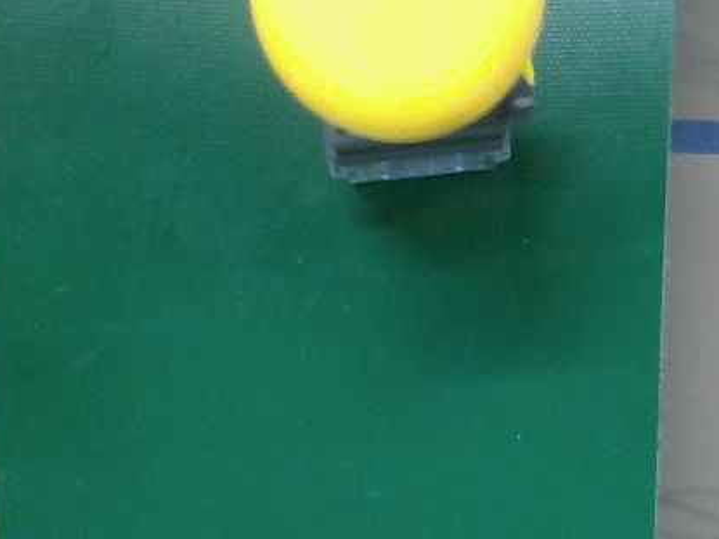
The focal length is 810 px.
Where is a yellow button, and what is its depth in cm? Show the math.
Location: (399, 49)
Opposite edges: (265, 50), (532, 50)
Size in the image = 532 - 265 = 267 px
Real size ~ 3.7 cm
Depth = focal length * real size / size in the image = 810 * 3.7 / 267 = 11.2 cm
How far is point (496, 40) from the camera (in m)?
0.109
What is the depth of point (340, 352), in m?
0.177
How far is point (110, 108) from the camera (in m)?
0.168
